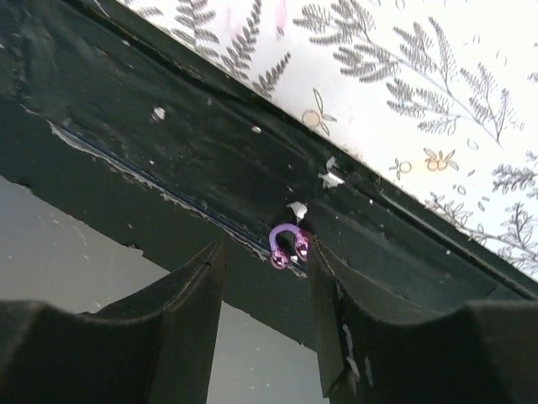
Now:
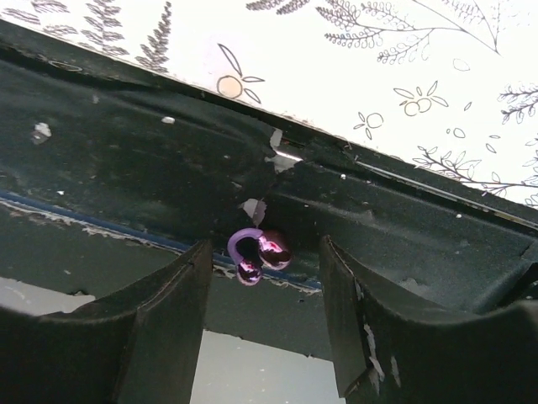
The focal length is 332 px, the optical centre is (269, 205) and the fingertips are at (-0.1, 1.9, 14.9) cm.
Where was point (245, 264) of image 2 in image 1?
[278, 251]
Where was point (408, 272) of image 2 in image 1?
[400, 288]
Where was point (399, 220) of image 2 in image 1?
[403, 245]
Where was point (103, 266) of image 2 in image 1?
[162, 228]
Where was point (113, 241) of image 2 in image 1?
[179, 210]
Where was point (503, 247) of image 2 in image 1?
[476, 286]
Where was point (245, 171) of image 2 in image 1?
[300, 180]
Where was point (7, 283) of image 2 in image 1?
[76, 223]
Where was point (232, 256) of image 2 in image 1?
[271, 243]
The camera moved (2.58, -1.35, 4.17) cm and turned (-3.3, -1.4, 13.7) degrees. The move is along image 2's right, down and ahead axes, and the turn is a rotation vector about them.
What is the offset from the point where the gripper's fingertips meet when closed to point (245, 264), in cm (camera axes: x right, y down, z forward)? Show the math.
Same point in image 1: (278, 251)
Lens distortion: small
Without the rotation = (278, 251) rotated by (3.3, 1.4, -13.7) degrees = (294, 227)
Parallax in x = 294 - 245 = 49 px
Pixels from centre = 294 - 269 = 25 px
Depth = (focal length * move right - pixels from centre * move ahead) / parallax = (332 * 2.58 - 25 * 4.17) / 49 = (856.56 - 104.25) / 49 = 752.31 / 49 = 15.4 cm
Right of the camera = (x - centre x) * depth / focal length = (245 - 269) * 15.4 / 332 = -1.1 cm
Down from the camera = (y - centre y) * depth / focal length = (264 - 205) * 15.4 / 332 = 2.7 cm
From the fingertips = (right, down, depth) - fingertips = (-1.1, 2.7, 15.4) - (-0.1, 1.9, 14.9) = (-1.0, 0.8, 0.5) cm
Is that point where the fingertips would close? yes
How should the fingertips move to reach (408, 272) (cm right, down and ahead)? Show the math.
Same point in image 1: (400, 288)
Lens distortion: small
Without the rotation = (400, 288) rotated by (3.3, 1.4, -13.7) degrees = (422, 235)
Parallax in y = 235 - 272 = -37 px
Pixels from centre = 235 - 205 = 30 px
Depth = (focal length * move down - pixels from centre * move ahead) / parallax = (332 * (-1.35) - 30 * 4.17) / (-37) = (-448.2 - 125.1) / (-37) = -573.3 / (-37) = 15.5 cm
Right of the camera = (x - centre x) * depth / focal length = (408 - 269) * 15.5 / 332 = 6.5 cm
Down from the camera = (y - centre y) * depth / focal length = (272 - 205) * 15.5 / 332 = 3.1 cm
From the fingertips = (right, down, depth) - fingertips = (6.5, 3.1, 15.5) - (-0.1, 1.9, 14.9) = (6.6, 1.2, 0.6) cm
Is that point where the fingertips would close? no
